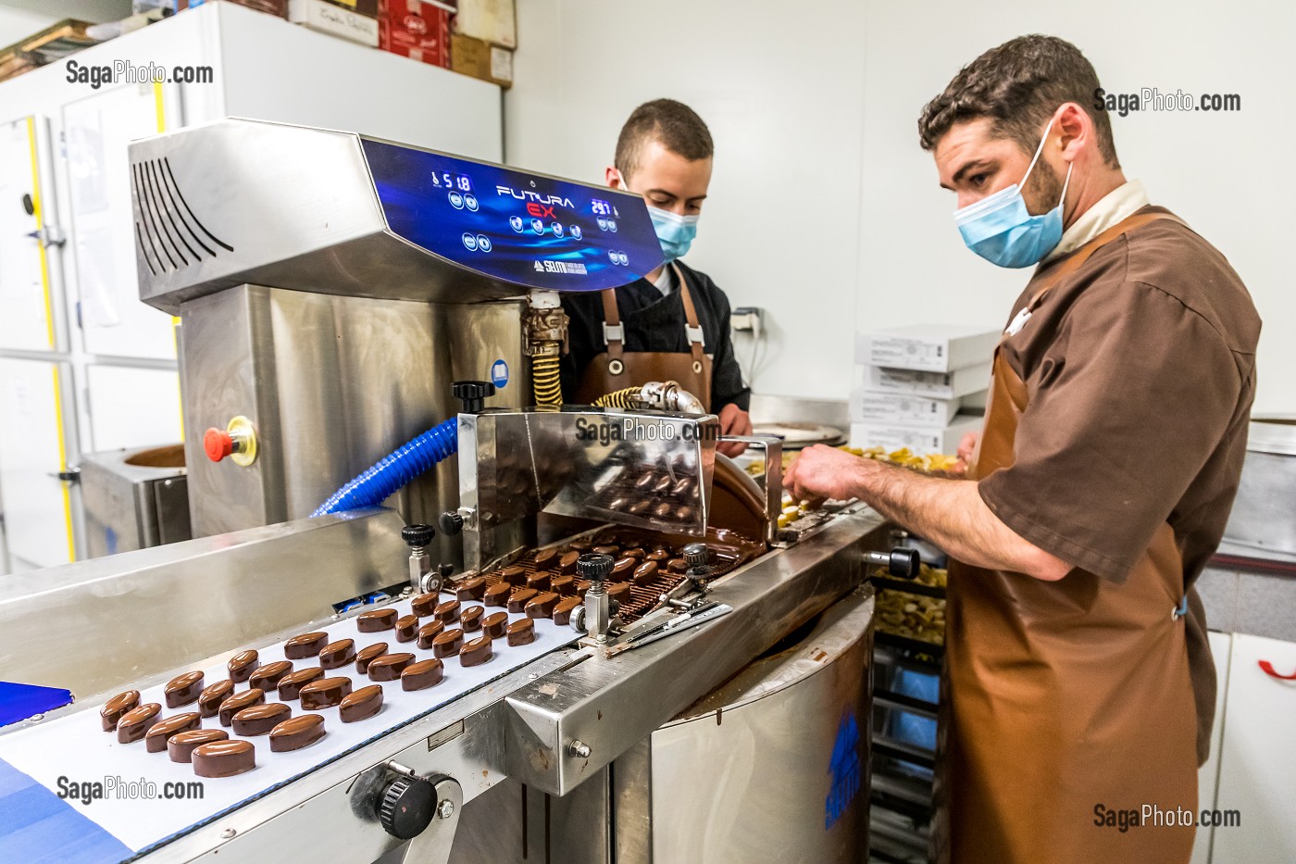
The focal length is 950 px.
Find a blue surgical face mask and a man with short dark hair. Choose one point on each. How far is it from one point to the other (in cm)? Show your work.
Blue surgical face mask: pixel (1013, 223), depth ≈ 104.0 cm
Man with short dark hair: pixel (667, 294), depth ≈ 157.5 cm
Gap across the image ≈ 36.8 cm
Depth gap = 157.5 − 104.0 = 53.5 cm
Straight-line distance = √(gap across the image² + depth gap²) = √(36.8² + 53.5²) = 64.9 cm
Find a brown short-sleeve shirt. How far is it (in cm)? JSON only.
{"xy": [1130, 402], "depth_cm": 84.5}
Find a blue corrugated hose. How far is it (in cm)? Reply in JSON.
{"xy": [395, 469], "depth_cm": 95.9}
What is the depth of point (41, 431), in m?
2.376
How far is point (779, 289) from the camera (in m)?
2.205
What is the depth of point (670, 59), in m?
2.313
